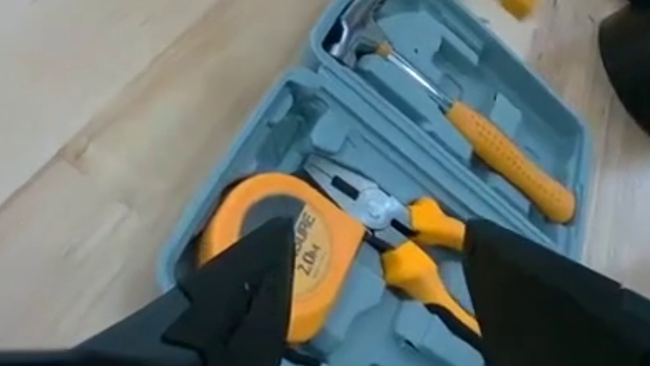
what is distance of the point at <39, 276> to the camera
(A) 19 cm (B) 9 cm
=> (A) 19 cm
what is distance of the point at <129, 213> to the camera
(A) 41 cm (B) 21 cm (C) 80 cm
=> (B) 21 cm
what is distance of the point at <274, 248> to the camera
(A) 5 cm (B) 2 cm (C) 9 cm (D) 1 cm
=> (C) 9 cm
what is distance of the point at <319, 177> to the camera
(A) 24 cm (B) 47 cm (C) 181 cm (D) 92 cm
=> (A) 24 cm
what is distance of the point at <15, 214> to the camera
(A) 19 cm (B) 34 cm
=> (A) 19 cm
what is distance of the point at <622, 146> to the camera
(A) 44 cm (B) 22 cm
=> (A) 44 cm
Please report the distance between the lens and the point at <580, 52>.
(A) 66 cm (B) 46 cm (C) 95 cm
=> (B) 46 cm
